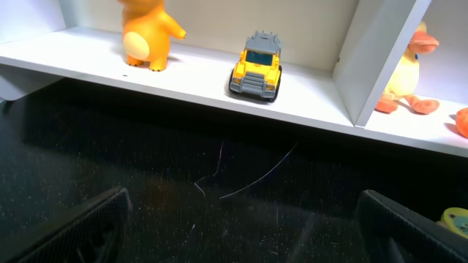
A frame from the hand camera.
Query: If the arms must not cross, with one working from the image's left and the other from its right, which object goes to the left arm, the toy truck or the orange duck located at (146,36)?
Result: The orange duck.
Query: After the wrist spins the camera 180 degrees about its viewing axis, where does the rattle drum appear, right or left?
Result: Left.
Query: If a robot mixed up left and right and fetched what it thought was the right one of the orange duck located at (146,36) and the rattle drum in this image, which would it bring, the orange duck located at (146,36) or the rattle drum?
Result: The orange duck.
Query: Which way, left or right, should the view swing so the shot moves off the toy truck and onto the plush duck located at (409,73)?
Result: Right.
Query: Would swinging the camera right bring the plush duck located at (409,73) closer to the middle of the image?
Result: Yes.
